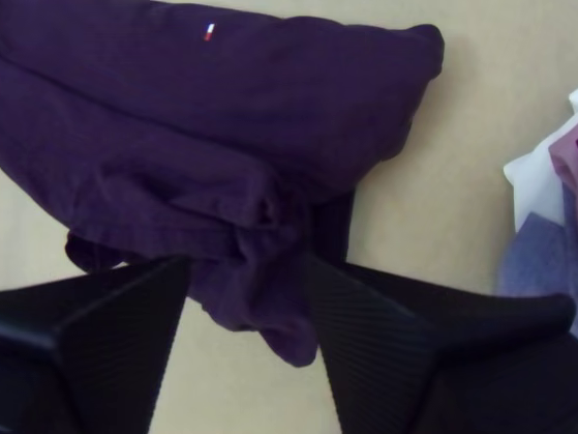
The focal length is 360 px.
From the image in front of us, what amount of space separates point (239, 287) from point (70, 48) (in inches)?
9.79

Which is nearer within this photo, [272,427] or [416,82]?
[416,82]

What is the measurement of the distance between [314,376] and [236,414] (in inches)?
3.04

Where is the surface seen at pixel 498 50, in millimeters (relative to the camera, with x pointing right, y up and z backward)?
(153, 110, -199)

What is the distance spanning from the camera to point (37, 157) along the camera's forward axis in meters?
0.24

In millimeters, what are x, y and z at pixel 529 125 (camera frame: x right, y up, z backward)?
(171, 56, -201)

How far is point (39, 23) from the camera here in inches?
9.77

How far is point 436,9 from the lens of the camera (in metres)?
0.20

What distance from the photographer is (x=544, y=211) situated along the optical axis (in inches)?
6.92

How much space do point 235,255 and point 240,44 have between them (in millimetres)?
126

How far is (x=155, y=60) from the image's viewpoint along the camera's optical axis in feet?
0.71

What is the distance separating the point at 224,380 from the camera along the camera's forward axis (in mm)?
257

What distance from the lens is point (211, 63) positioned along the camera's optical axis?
0.672 feet

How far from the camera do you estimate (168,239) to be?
0.649 feet

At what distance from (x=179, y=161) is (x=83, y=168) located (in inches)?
3.79

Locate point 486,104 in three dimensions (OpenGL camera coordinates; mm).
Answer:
(136, 71, -206)

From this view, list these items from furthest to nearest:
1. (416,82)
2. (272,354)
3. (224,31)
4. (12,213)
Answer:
1. (12,213)
2. (272,354)
3. (224,31)
4. (416,82)

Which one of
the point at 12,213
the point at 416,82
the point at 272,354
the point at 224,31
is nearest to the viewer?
the point at 416,82

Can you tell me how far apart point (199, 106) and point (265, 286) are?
4.58 inches

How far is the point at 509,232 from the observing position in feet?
0.69

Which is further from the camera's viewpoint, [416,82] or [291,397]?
[291,397]

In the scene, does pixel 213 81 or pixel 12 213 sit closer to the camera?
pixel 213 81

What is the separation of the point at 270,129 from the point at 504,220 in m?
0.17
